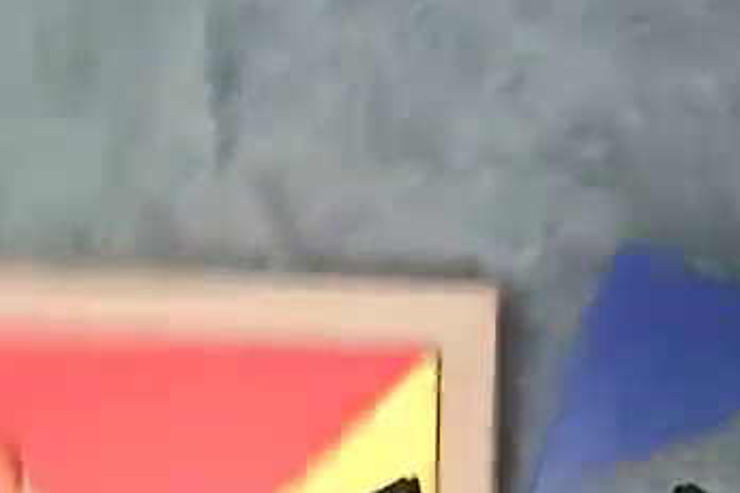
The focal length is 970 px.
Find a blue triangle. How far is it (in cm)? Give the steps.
Position in the image: (685, 367)
Endpoints: (638, 244), (715, 428)
Size in pixels = √((715 - 638)² + (428 - 244)²) = 199 px
Physical size ≈ 3.4 cm
Distance = focal length × physical size / size in pixels = 970 × 3.4 / 199 = 16.6 cm
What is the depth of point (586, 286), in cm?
17.4
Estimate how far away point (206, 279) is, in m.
0.18
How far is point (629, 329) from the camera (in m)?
0.17
